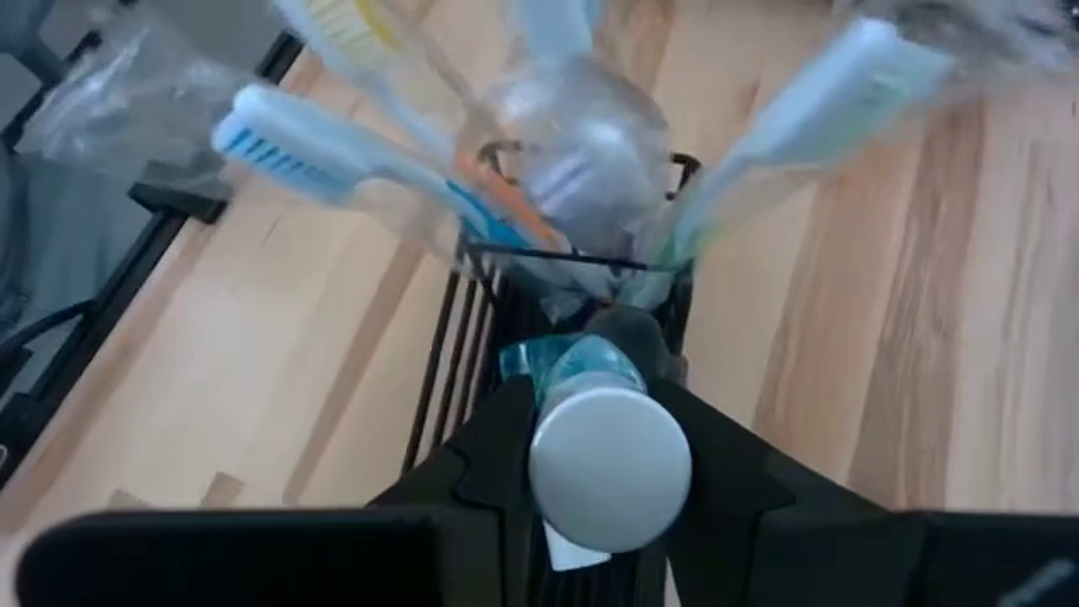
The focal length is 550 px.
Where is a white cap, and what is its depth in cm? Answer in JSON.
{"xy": [609, 457], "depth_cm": 7.2}
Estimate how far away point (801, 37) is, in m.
0.31
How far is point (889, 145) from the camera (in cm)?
28.2
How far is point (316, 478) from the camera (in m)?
0.25
